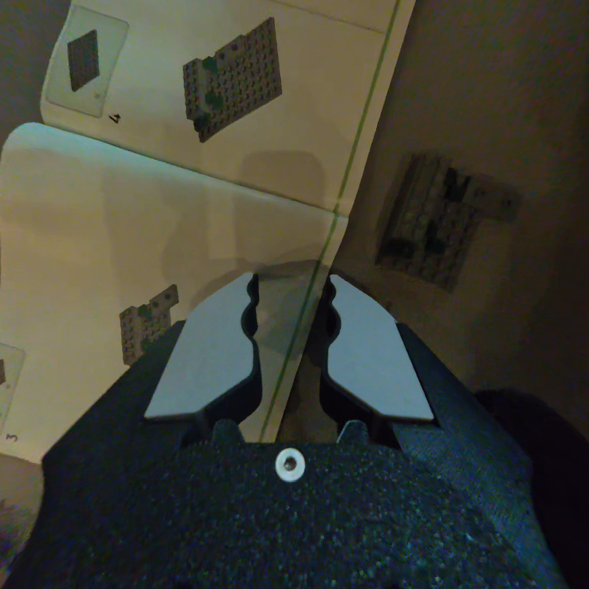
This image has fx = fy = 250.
Tell me the distance from the camera to pixel x=5, y=538.
A) 116.8 cm
B) 15.0 cm
C) 29.8 cm
D) 59.0 cm
Answer:
B) 15.0 cm
I'd like to know how much farther pixel x=293, y=417 is than pixel x=206, y=332 from where the camera is.
A) 6.4 cm
B) 13.5 cm
C) 3.0 cm
Answer:
A) 6.4 cm
Give me the direct distance from pixel x=271, y=82 to pixel x=206, y=332.
A) 4.0 cm
B) 14.4 cm
C) 2.1 cm
D) 7.6 cm
Answer:
B) 14.4 cm
Could you estimate how far pixel x=313, y=40 is from the camera?
A) 5.6 cm
B) 13.8 cm
C) 8.8 cm
Answer:
B) 13.8 cm
